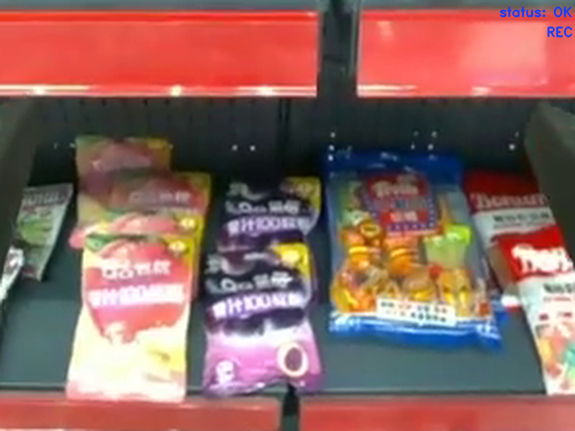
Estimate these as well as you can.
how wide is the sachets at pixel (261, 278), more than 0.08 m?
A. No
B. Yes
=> B
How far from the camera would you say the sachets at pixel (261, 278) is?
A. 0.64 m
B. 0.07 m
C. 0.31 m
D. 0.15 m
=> A
